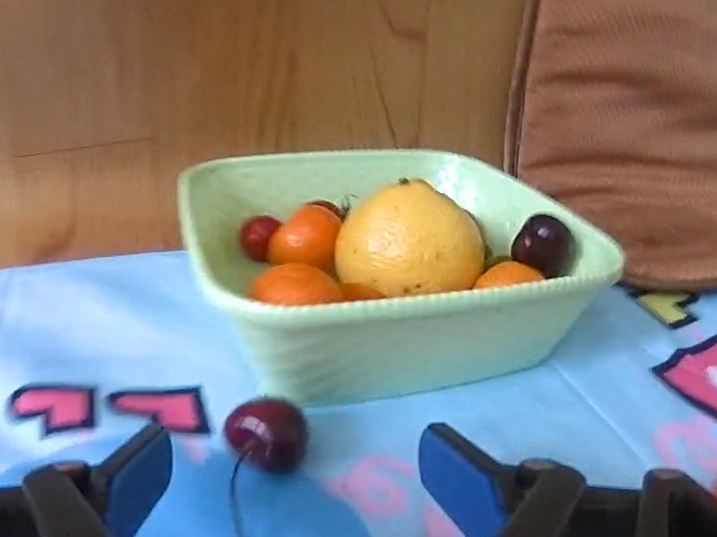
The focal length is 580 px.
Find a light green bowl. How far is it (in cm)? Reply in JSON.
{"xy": [417, 342], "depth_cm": 19.2}
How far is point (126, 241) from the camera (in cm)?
33.5
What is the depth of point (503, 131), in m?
0.392
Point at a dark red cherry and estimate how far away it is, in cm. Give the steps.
Location: (265, 431)
Edge pixels: (232, 412), (305, 451)
Size in pixels = √((305 − 232)² + (451 − 412)²) = 83 px
True size ≈ 2.6 cm
Depth = focal length × true size / size in pixels = 580 × 2.6 / 83 = 18.2 cm
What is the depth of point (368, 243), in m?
0.236
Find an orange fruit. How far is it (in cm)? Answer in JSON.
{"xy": [287, 282], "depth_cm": 20.4}
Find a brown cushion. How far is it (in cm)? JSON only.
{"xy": [651, 63], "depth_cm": 36.9}
